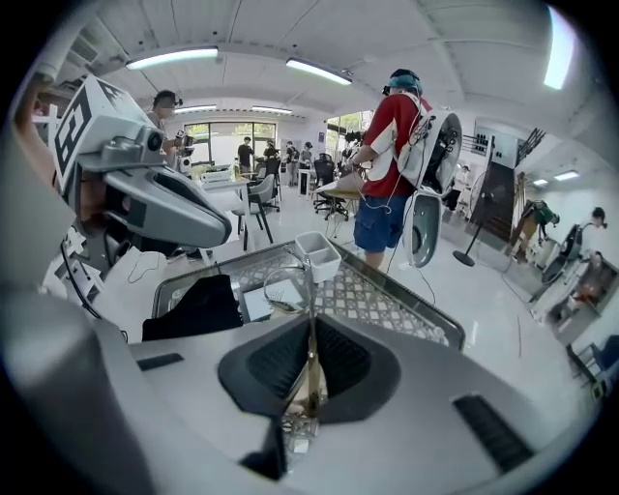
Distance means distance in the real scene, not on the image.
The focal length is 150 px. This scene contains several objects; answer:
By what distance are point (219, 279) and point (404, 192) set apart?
0.99 metres

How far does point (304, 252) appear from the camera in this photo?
38.7 centimetres

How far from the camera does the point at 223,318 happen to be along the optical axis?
256 millimetres

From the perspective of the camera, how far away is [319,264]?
1.433 feet

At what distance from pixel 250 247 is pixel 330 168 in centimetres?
211.0

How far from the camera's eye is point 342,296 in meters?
0.37

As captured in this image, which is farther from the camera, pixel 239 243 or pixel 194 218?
pixel 239 243

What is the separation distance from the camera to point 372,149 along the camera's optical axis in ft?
2.22

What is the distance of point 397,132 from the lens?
59.1cm

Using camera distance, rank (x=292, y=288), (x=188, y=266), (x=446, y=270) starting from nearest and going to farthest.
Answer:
(x=292, y=288) → (x=188, y=266) → (x=446, y=270)

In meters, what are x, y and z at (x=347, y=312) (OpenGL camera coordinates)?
(0.080, -0.170, -0.329)

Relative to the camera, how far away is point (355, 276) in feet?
1.44

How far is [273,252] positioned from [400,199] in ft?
2.63

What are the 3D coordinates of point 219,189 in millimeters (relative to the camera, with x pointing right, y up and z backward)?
(-799, 446, -1046)

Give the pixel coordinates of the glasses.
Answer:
[271,287]

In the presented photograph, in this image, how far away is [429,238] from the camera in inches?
30.17

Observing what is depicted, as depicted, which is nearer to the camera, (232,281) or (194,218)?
(194,218)

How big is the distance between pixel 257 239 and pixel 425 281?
2093 mm

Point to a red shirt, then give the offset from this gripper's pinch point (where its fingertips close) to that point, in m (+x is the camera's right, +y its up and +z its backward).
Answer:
[387, 163], offset (0.420, 0.505, -0.609)
